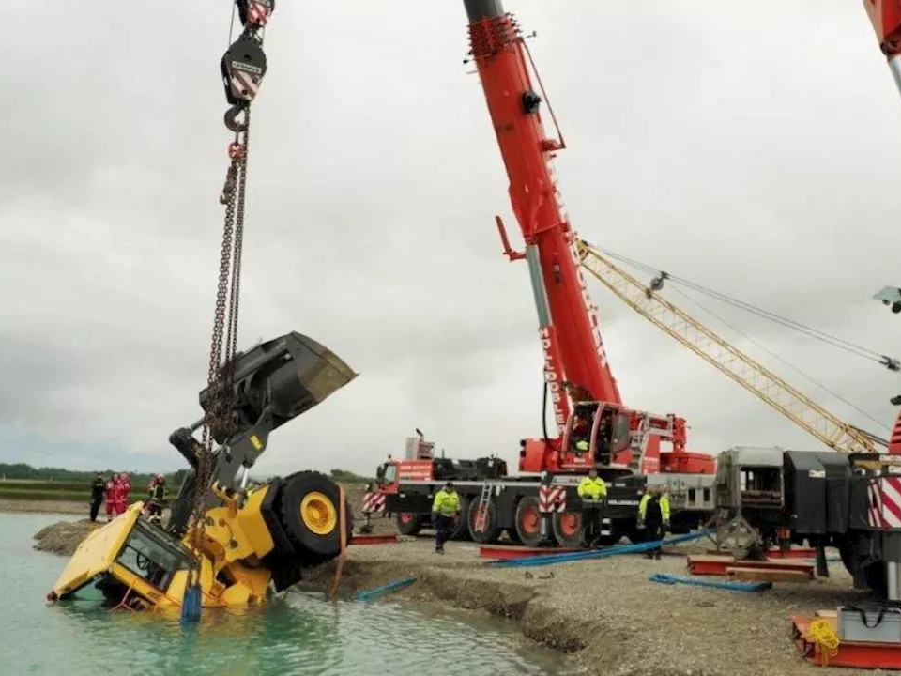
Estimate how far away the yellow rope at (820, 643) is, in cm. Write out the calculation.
Edge pixels: (811, 619), (834, 657)
True span ≈ 32.4 cm
Span in the image = √((834 − 811)² + (657 − 619)²) = 44 px
Focal length ≈ 880 px
Distance from the camera = focal length × true span / span in the image = 880 × 32.4 / 44 = 648.0 cm
